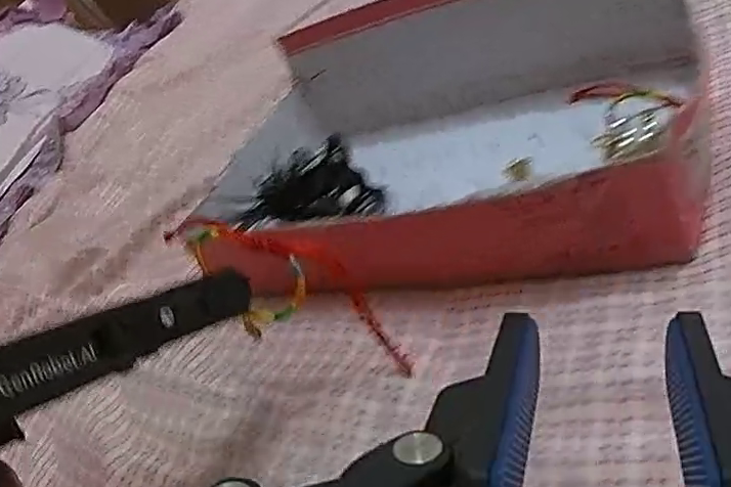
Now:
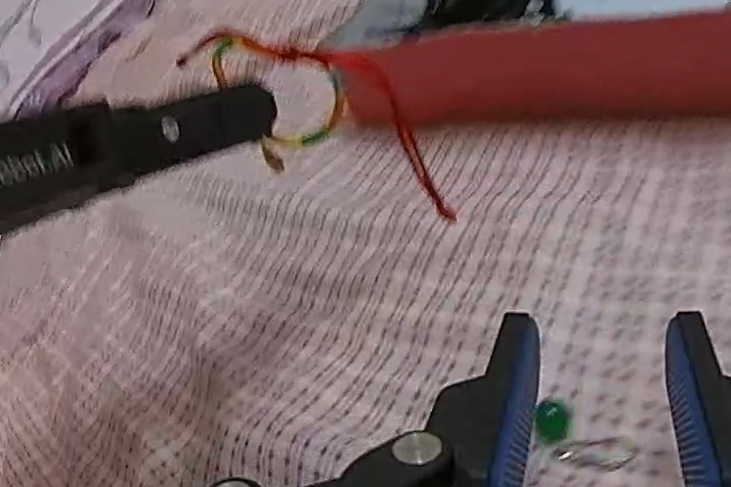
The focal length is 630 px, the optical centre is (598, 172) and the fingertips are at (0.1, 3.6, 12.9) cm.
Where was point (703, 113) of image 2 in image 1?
[480, 283]
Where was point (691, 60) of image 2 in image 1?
[449, 246]
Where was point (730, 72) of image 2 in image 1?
[482, 252]
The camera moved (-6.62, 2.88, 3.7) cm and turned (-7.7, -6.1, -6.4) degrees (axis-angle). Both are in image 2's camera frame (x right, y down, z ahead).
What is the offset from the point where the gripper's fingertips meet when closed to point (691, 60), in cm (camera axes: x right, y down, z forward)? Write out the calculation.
Same point in image 1: (449, 246)
Lens distortion: small
With the camera's turn undone = (449, 246) rotated by (7.7, 6.1, 6.4) degrees = (516, 148)
Shift in x = 516 - 691 = -175 px
Pixels from centre = 516 - 598 = -82 px
Depth = (focal length × move right - pixels from centre × move ahead) / shift = (630 × (-6.62) - (-82) × 3.7) / (-175) = (-4170.6 - (-303.4)) / (-175) = -3867.2 / (-175) = 22.1 cm
Right of the camera = (x - centre x) × depth / focal length = (691 - 598) × 22.1 / 630 = 3.3 cm
Down from the camera = (y - centre y) × depth / focal length = (60 - 172) × 22.1 / 630 = -3.9 cm
From the fingertips = (right, down, depth) - fingertips = (3.3, -3.9, 22.1) - (0.1, 3.6, 12.9) = (3.2, -7.5, 9.2) cm
Between the fingers? no
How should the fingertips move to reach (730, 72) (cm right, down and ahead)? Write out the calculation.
Same point in image 1: (482, 252)
Lens distortion: small
With the camera's turn undone = (482, 252) rotated by (7.7, 6.1, 6.4) degrees = (547, 157)
Shift in x = 547 - 730 = -183 px
Pixels from centre = 547 - 598 = -51 px
Depth = (focal length × move right - pixels from centre × move ahead) / shift = (630 × (-6.62) - (-51) × 3.7) / (-183) = (-4170.6 - (-188.7)) / (-183) = -3981.9 / (-183) = 21.8 cm
Right of the camera = (x - centre x) × depth / focal length = (730 - 598) × 21.8 / 630 = 4.6 cm
Down from the camera = (y - centre y) × depth / focal length = (72 - 172) × 21.8 / 630 = -3.5 cm
From the fingertips = (right, down, depth) - fingertips = (4.6, -3.5, 21.8) - (0.1, 3.6, 12.9) = (4.5, -7.1, 8.9) cm
Between the fingers? no
